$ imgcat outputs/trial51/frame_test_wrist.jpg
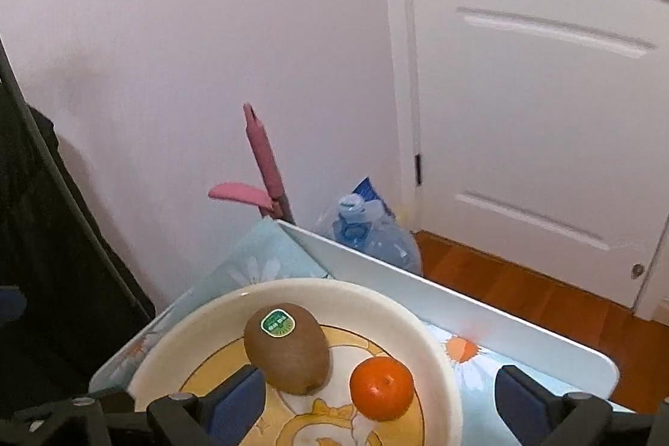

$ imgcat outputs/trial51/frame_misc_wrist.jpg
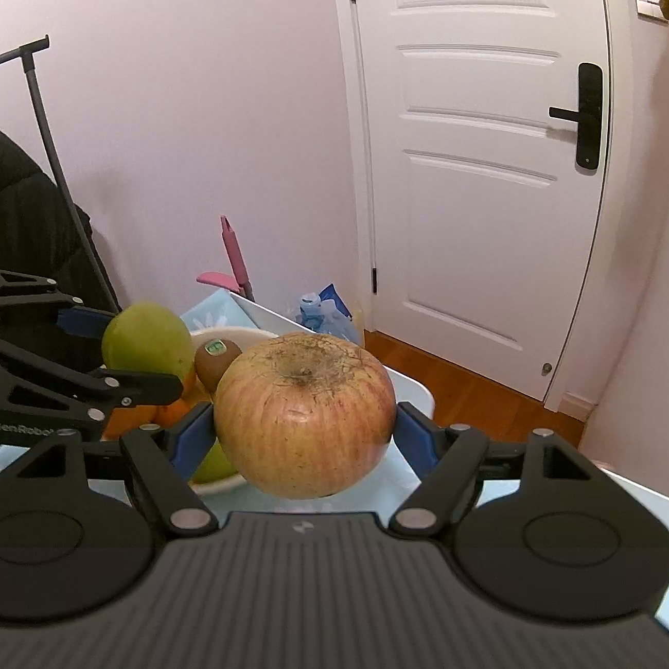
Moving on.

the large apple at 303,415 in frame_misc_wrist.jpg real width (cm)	6
